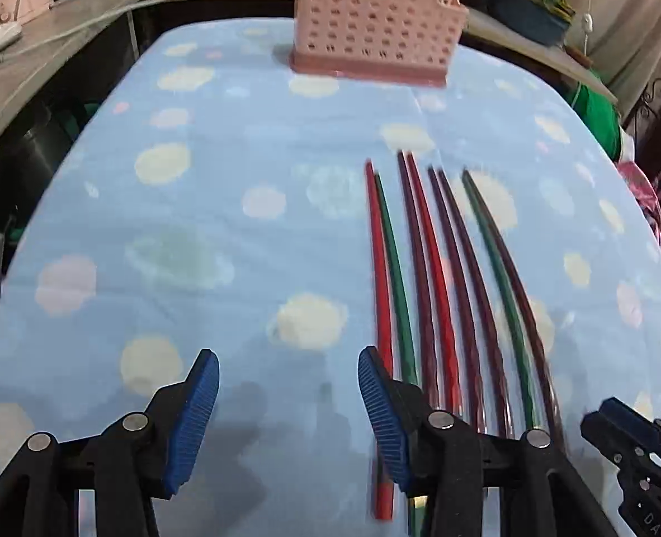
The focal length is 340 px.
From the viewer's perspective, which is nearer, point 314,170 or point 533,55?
point 314,170

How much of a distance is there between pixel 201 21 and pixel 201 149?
44.9cm

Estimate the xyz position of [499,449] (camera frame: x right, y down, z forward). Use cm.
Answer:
(4.5, 4.6, 7.3)

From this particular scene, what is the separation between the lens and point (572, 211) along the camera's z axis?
278mm

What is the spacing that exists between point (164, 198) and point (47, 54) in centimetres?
24.3

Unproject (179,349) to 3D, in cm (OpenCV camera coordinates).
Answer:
(-8.0, 4.4, 16.7)

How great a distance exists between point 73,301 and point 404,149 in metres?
0.275

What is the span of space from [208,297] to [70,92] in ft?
1.759

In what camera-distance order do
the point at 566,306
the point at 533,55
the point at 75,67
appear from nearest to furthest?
the point at 566,306, the point at 75,67, the point at 533,55

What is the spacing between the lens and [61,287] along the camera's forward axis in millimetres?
169

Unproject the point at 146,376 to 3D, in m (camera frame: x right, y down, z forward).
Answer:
(-0.095, 0.058, 0.155)

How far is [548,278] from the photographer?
23.1 centimetres

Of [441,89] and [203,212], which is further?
[441,89]

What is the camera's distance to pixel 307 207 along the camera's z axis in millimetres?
229

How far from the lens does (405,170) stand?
0.858 feet

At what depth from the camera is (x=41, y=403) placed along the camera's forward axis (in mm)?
131

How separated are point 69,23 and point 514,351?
0.582 meters

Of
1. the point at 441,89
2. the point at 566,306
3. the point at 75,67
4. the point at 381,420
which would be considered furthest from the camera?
the point at 75,67

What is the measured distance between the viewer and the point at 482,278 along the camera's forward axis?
0.217m

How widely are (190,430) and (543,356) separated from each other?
0.711ft

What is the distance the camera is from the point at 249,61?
0.334 meters

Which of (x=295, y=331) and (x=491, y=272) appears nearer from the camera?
(x=295, y=331)

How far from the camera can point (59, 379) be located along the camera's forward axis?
14.1 cm
